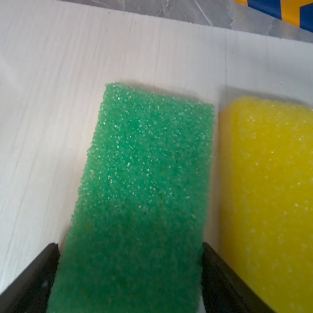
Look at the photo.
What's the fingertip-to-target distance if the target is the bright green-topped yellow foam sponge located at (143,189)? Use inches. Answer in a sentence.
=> The gap between the jaw tips and the bright green-topped yellow foam sponge located at (143,189) is about 1.3 in.
